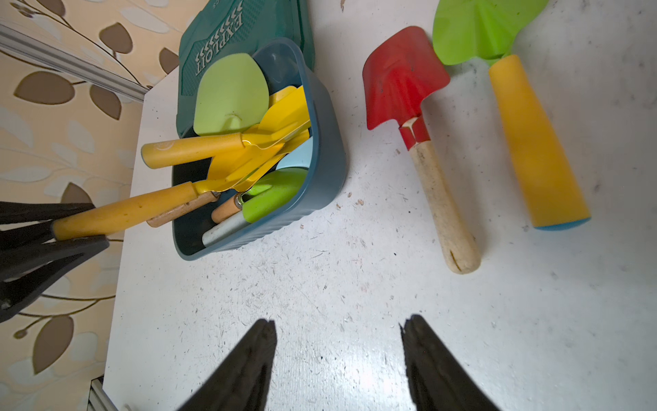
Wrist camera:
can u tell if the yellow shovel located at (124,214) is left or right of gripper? left
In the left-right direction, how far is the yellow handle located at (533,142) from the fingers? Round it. right: 12 cm
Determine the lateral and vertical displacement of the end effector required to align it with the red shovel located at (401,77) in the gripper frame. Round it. right: 5 cm; up: 9 cm
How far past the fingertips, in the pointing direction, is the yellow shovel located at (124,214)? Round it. roughly 11 cm
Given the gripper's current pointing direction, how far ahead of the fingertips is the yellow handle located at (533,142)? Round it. roughly 7 cm
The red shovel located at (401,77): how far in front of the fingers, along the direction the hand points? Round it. roughly 14 cm
